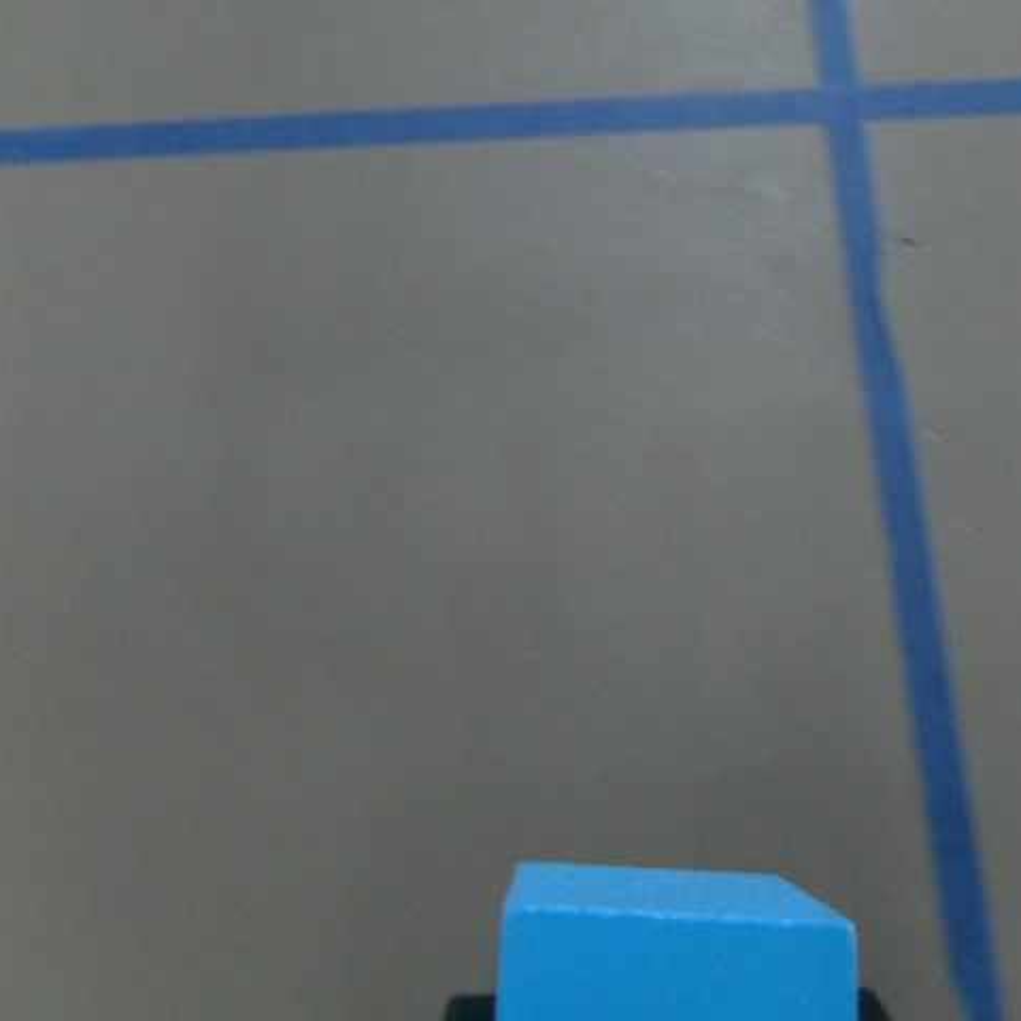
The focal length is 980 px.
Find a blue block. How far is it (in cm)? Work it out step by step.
Location: (605, 945)
Endpoints: (503, 942), (854, 942)
Span in pixels = 854 - 503 = 351 px
True span ≈ 4.6 cm
Depth = focal length * true span / span in pixels = 980 * 4.6 / 351 = 12.8 cm
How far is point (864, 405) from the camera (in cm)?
23.7
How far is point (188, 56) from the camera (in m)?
0.264
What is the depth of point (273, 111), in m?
0.259
